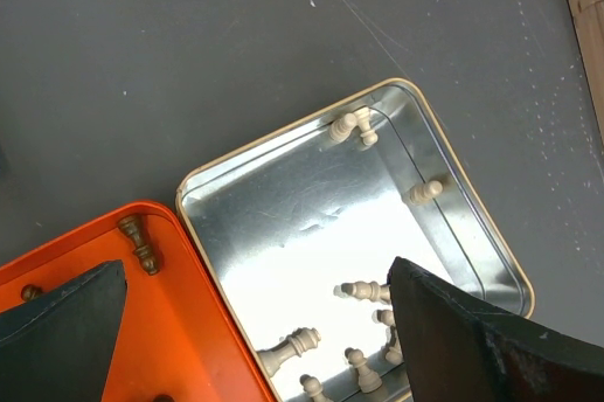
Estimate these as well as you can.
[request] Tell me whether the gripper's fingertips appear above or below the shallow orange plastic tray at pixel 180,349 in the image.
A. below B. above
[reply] B.
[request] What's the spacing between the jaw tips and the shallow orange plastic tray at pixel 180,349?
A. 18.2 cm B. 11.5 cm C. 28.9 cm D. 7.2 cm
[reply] A.
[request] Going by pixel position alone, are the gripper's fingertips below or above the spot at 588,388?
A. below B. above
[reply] B.
